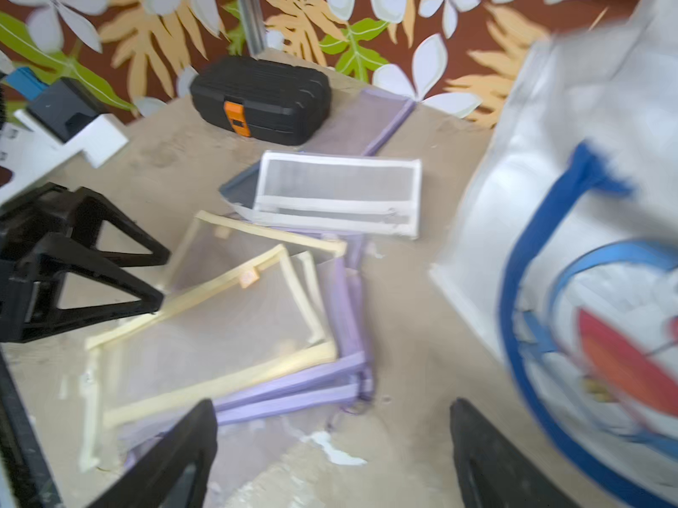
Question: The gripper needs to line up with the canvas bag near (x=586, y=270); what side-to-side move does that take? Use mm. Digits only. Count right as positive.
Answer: 163

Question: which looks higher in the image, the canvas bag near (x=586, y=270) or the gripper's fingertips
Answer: the canvas bag near (x=586, y=270)

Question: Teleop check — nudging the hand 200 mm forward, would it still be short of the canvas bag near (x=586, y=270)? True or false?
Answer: false

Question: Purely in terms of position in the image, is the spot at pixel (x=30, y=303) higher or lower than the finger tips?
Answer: higher

